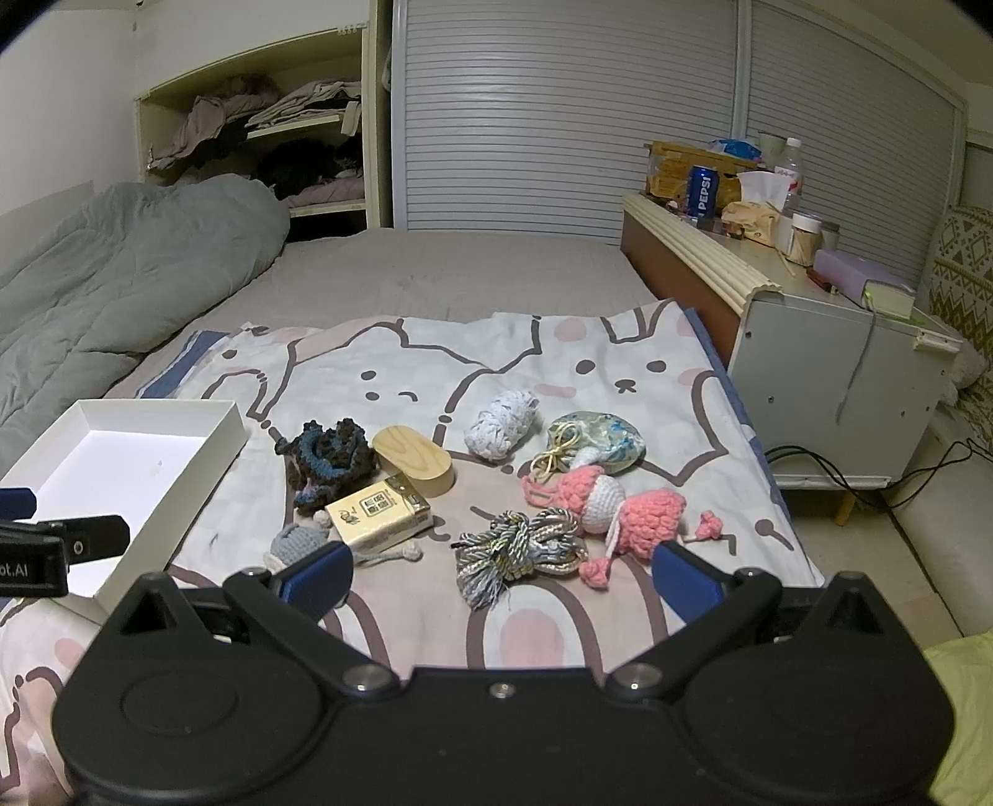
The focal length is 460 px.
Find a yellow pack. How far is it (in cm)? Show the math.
Location: (378, 514)
Opposite edges: (338, 536), (423, 496)
Span in pixels = sqrt((423 - 338)^2 + (536 - 496)^2) = 94 px
Actual span: about 7.1 cm
Depth = focal length * actual span / span in pixels = 460 * 7.1 / 94 = 34.7 cm
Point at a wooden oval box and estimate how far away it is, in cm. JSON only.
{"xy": [412, 459], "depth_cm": 39.5}
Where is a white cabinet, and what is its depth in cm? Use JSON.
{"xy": [832, 385], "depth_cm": 46.2}
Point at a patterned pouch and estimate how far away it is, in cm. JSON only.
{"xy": [599, 444], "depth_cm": 39.5}
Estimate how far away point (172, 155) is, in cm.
90.7
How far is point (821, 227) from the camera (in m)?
0.537
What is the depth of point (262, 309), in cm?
75.1
